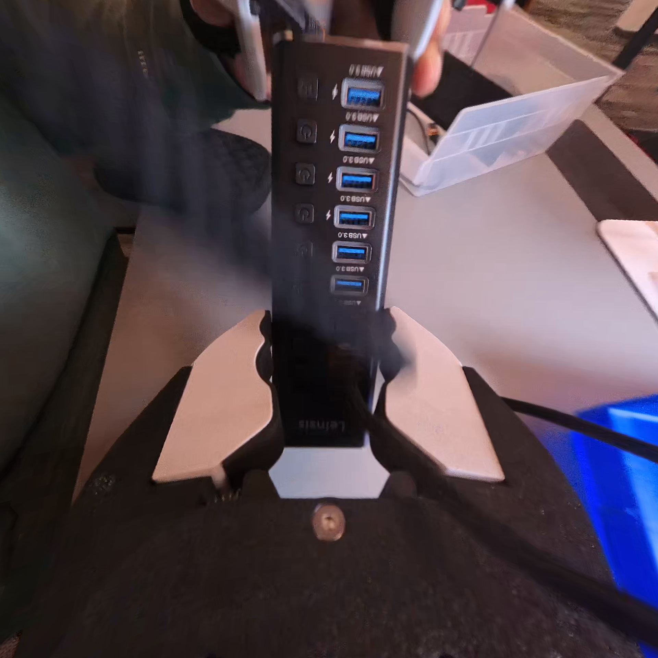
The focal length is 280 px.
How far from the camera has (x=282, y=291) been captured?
116mm

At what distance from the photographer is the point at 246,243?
0.926ft

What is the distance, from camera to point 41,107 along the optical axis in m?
0.244

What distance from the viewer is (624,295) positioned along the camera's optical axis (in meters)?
0.311

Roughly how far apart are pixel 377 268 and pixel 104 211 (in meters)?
0.317

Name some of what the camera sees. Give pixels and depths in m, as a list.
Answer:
- hub (322, 213): 0.107 m
- counter (480, 267): 0.305 m

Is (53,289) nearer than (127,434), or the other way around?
(127,434)

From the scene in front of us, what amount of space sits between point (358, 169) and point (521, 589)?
11.7 centimetres

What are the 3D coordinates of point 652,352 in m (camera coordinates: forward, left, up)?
(0.279, -0.327, -0.024)

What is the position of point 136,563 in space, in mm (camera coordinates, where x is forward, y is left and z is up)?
(45, 31, -38)

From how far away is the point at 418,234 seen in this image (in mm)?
317

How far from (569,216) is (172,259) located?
0.486 meters

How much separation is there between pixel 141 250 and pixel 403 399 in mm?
289

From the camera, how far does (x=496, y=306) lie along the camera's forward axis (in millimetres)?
283

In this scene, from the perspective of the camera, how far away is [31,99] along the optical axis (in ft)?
0.781

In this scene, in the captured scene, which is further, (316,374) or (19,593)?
(19,593)

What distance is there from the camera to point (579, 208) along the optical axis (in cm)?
37.5
